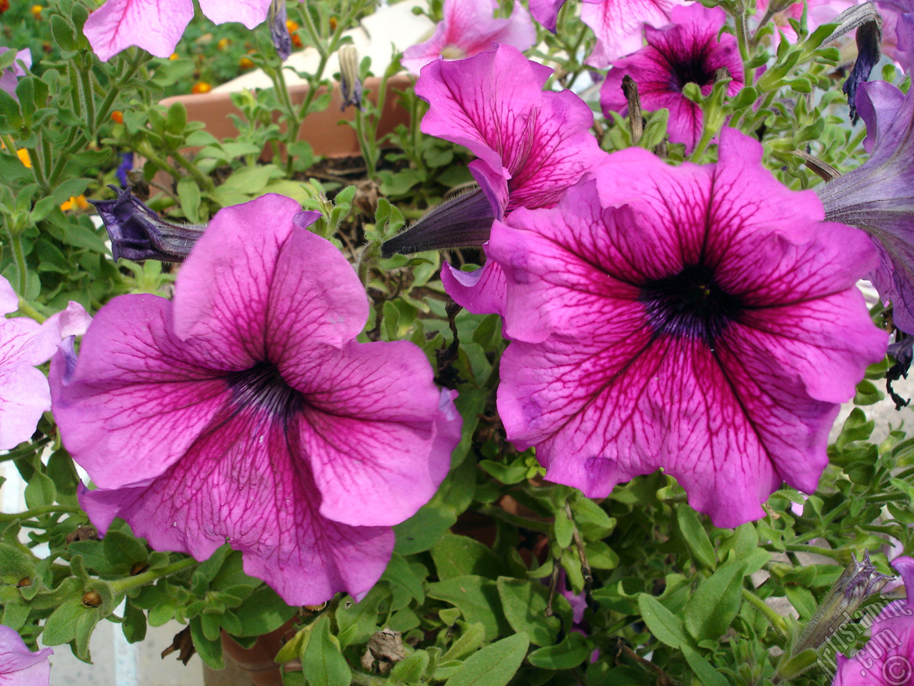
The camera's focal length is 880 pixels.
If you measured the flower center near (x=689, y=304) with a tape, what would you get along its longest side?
2.0 cm

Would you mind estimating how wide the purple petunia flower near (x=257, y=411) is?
6.9 cm

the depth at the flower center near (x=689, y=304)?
17.8 cm

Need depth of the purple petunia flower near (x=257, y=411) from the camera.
17.8 cm

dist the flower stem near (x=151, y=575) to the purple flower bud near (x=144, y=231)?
7.7 cm

